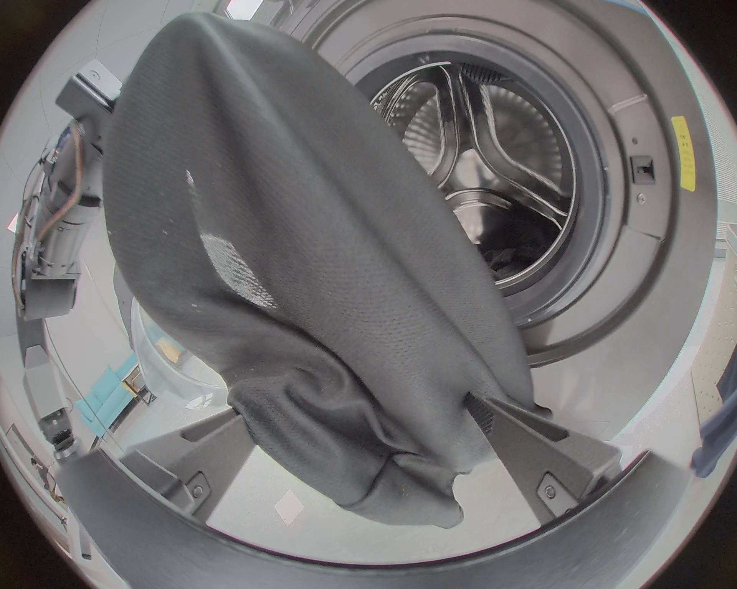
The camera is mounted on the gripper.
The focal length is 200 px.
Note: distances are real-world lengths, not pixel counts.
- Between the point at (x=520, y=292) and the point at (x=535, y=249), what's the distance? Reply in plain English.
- The Euclidean distance from the point at (x=520, y=292) to the point at (x=535, y=249) measures 190 millimeters.
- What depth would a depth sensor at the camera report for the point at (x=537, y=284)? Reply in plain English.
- In camera coordinates, the point at (x=537, y=284) has a depth of 180 millimeters.
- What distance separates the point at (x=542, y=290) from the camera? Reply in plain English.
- The distance from the camera to the point at (x=542, y=290) is 156 millimeters.
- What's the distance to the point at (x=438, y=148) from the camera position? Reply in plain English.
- Along the camera's viewing axis, the point at (x=438, y=148) is 353 millimeters out.
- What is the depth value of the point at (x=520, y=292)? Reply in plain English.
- Looking through the camera, the point at (x=520, y=292) is about 206 millimeters away.
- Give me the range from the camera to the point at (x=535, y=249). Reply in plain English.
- From the lens, the point at (x=535, y=249) is about 310 millimeters away.
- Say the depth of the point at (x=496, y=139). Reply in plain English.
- The distance between the camera and the point at (x=496, y=139) comes out to 274 millimeters.
